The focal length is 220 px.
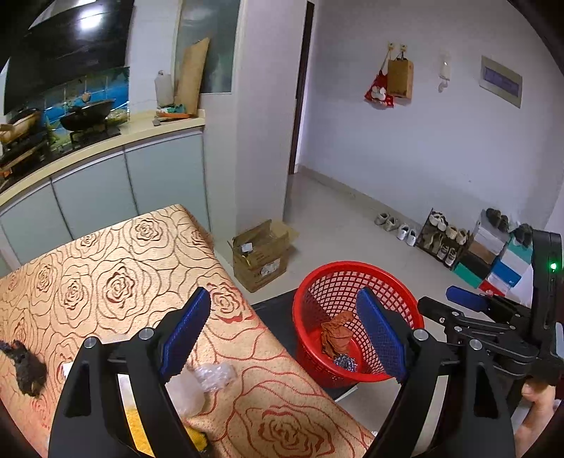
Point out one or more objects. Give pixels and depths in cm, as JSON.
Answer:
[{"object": "table", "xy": [116, 254], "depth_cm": 30.0}, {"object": "bubble wrap", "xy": [215, 375], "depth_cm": 17.2}]

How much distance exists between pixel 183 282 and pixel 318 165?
2.166 m

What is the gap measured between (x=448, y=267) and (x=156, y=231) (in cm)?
183.2

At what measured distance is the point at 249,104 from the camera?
2.298ft

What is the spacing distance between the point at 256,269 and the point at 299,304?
0.745 meters

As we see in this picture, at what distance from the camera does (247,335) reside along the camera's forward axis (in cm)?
23.1

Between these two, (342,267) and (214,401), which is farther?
(342,267)

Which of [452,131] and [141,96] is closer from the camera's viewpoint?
[141,96]

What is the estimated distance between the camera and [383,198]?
1.821m

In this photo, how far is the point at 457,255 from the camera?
4.059 feet

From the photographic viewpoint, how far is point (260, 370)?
19.8cm

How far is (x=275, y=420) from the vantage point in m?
0.154

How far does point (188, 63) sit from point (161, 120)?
323mm

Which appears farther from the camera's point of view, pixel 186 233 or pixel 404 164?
pixel 404 164

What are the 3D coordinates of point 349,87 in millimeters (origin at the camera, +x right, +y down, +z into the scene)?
(607, -1318, 1566)

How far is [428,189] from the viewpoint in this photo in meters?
1.462

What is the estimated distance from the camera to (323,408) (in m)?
0.166

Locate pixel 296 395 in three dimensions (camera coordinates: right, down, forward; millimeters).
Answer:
(15, 165, 178)
